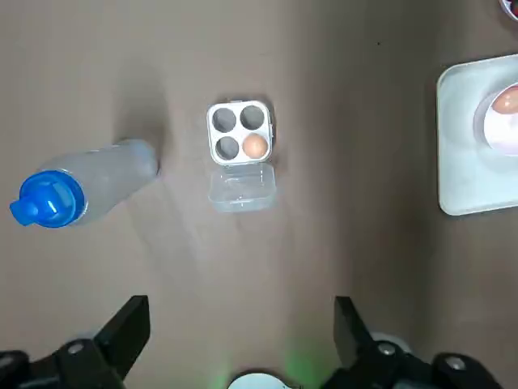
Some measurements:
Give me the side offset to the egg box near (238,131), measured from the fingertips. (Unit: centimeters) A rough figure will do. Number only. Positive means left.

+3

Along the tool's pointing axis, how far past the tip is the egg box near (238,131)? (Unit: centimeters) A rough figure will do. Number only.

38

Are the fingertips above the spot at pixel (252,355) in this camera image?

yes

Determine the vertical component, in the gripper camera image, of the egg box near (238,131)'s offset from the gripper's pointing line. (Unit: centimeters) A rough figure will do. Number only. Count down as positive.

-11

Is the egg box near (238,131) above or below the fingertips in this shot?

above

